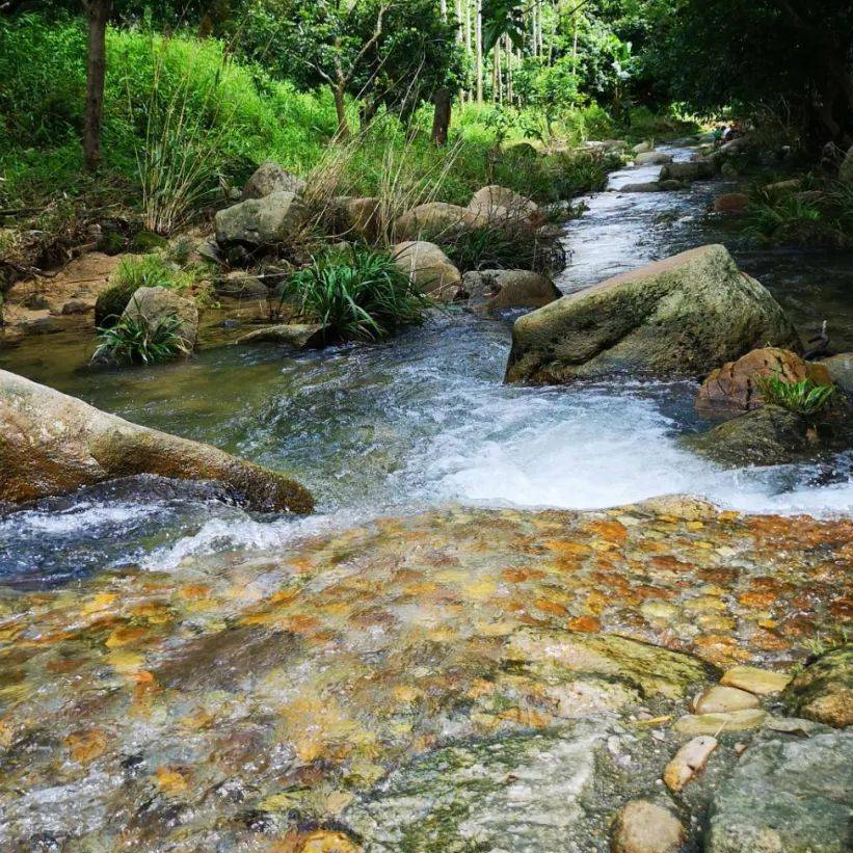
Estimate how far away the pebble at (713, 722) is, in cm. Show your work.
Edge pixels: (672, 728), (765, 718)
True size ≈ 20.4 cm
Size in the image = √((765 - 672)² + (728 - 718)²) = 94 px
Focal length ≈ 870 px
Depth = focal length · true size / size in the image = 870 · 20.4 / 94 = 188.8 cm
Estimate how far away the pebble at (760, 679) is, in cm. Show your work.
Edge pixels: (722, 675), (786, 687)
True size ≈ 15.3 cm
Size in the image = √((786 - 722)² + (687 - 675)²) = 65 px
Depth = focal length · true size / size in the image = 870 · 15.3 / 65 = 204.8 cm
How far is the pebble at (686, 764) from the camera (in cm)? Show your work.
Edge pixels: (714, 736), (666, 787)
True size ≈ 14.2 cm
Size in the image = √((714 - 666)² + (787 - 736)²) = 70 px
Depth = focal length · true size / size in the image = 870 · 14.2 / 70 = 176.5 cm
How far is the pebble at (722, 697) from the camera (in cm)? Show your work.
Edge pixels: (692, 705), (758, 698)
True size ≈ 15.1 cm
Size in the image = √((758 - 692)² + (705 - 698)²) = 66 px
Depth = focal length · true size / size in the image = 870 · 15.1 / 66 = 199.0 cm
